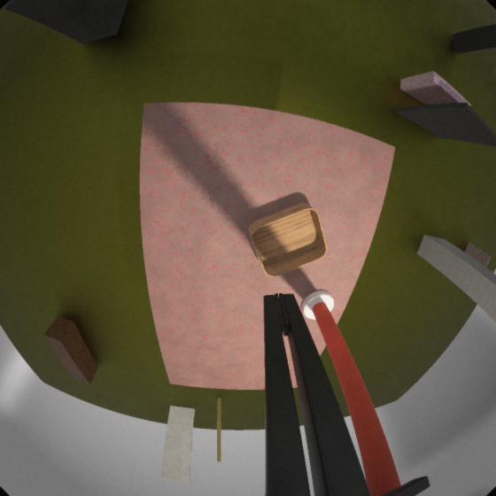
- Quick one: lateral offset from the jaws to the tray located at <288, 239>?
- Right by 7.9 cm.
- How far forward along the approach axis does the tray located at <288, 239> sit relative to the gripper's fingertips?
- Approximately 32.3 cm.
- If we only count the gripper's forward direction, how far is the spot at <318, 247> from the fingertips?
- Approximately 32.1 cm.
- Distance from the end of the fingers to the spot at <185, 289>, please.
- Approximately 43.0 cm.
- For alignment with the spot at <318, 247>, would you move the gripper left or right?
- Right.
